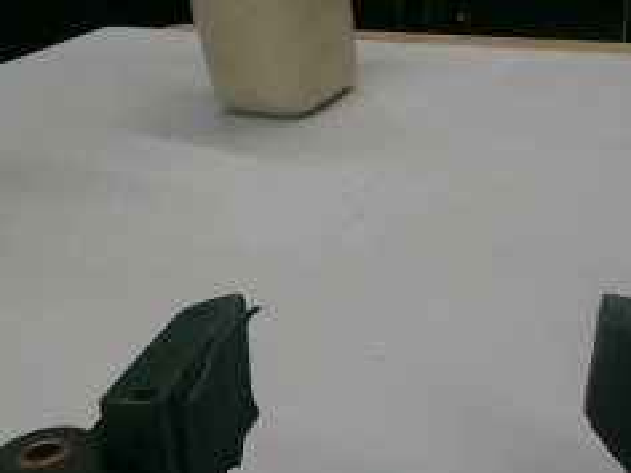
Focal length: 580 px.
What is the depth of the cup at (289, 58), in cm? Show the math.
Real size ≈ 9.3 cm
Edges: (207, 58), (354, 58)
Size in pixels = 354 - 207 = 147 px
Depth = focal length * real size / size in pixels = 580 * 9.3 / 147 = 36.7 cm
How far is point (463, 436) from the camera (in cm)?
16.6
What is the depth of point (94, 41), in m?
0.606
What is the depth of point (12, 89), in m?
0.496
